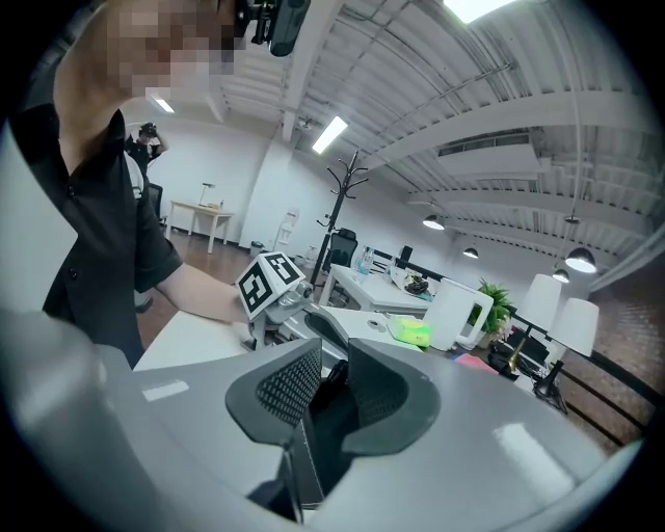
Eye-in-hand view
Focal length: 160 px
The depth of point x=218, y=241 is 2.98 metres.
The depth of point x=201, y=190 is 2.52 metres.
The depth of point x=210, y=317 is 0.25 metres.
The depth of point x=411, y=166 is 2.71 metres.
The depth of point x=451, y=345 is 0.43 metres.
